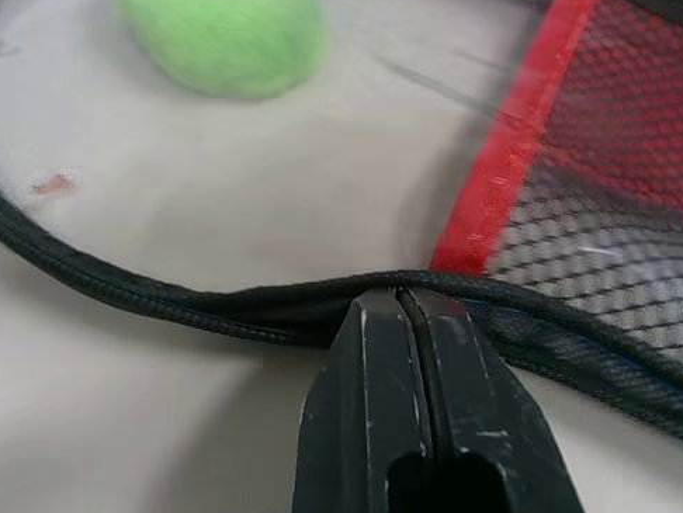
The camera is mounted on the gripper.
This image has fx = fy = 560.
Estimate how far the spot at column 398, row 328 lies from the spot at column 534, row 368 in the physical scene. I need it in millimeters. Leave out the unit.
37
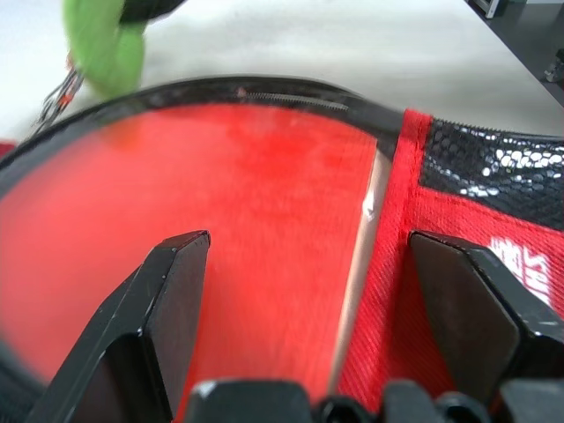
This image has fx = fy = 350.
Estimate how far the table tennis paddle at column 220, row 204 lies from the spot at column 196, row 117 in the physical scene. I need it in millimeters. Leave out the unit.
64
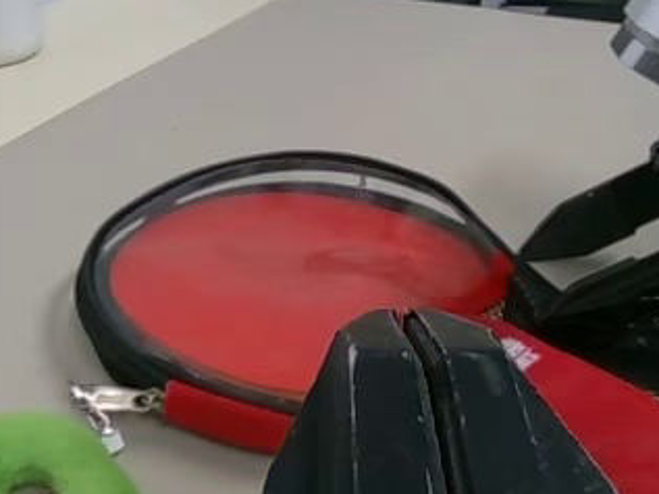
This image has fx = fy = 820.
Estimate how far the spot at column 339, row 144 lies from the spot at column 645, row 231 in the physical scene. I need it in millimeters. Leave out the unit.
182
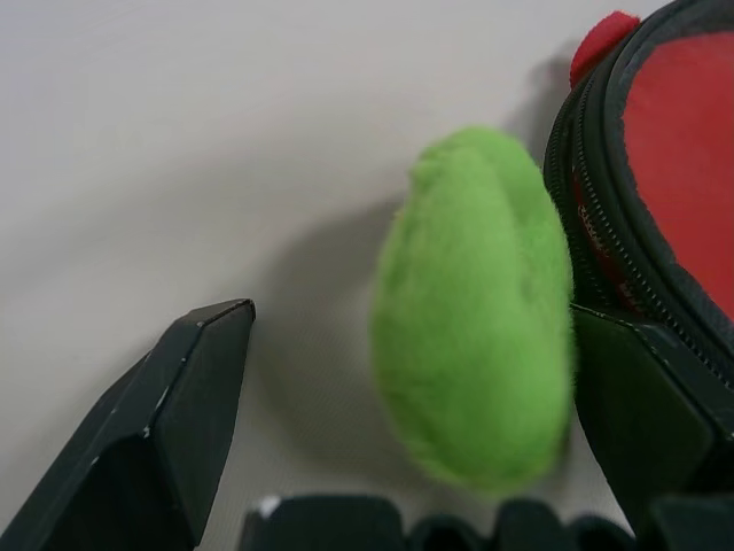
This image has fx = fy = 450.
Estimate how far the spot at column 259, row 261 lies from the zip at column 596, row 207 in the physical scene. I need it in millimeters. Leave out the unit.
76
